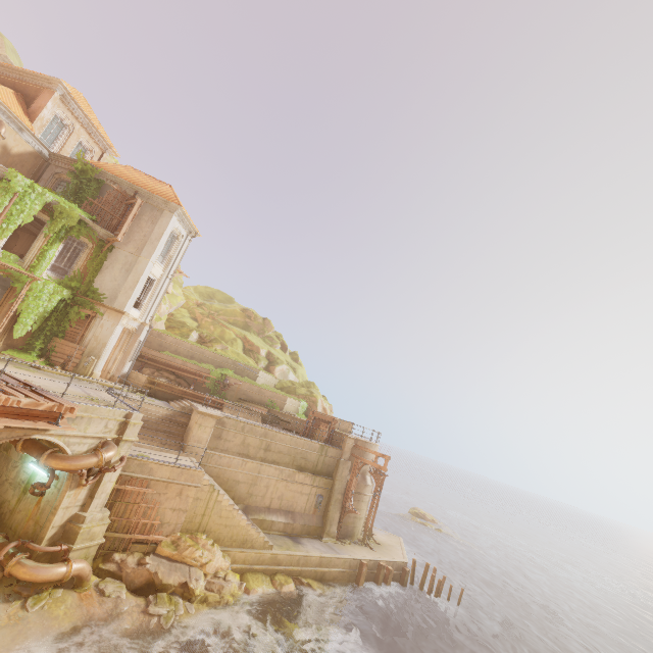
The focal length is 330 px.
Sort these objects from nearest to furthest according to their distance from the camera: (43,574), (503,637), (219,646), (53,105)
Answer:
(43,574) → (219,646) → (53,105) → (503,637)

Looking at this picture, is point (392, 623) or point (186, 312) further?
point (186, 312)

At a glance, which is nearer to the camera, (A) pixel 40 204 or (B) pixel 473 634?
(A) pixel 40 204

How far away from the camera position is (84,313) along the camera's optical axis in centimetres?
2061

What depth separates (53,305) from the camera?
19.6 meters

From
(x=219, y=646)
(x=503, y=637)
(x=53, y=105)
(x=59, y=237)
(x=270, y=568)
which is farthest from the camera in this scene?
(x=503, y=637)

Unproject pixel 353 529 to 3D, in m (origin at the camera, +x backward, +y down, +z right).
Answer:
(-24.23, 15.03, 2.01)

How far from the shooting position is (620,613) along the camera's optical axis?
37969 millimetres

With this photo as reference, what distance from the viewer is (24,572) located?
10.9 m

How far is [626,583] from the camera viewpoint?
58188 mm

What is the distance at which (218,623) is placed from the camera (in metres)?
13.7

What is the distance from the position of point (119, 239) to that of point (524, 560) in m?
65.2

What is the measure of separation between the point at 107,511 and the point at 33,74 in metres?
27.0

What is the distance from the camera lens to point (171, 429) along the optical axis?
61.6 ft

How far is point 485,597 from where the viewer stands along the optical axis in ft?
94.9

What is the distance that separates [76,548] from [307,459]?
13411 mm

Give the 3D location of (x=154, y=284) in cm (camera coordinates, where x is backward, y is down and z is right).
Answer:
(-2434, -316, -1282)

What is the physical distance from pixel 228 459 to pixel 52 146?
24.5 metres

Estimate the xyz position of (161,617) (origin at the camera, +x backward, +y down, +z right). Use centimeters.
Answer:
(-1284, 1145, -648)

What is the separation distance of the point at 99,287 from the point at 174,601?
18096 millimetres

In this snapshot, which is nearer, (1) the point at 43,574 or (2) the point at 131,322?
(1) the point at 43,574

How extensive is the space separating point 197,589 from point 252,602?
3.35 m

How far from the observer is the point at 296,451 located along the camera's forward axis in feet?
73.6
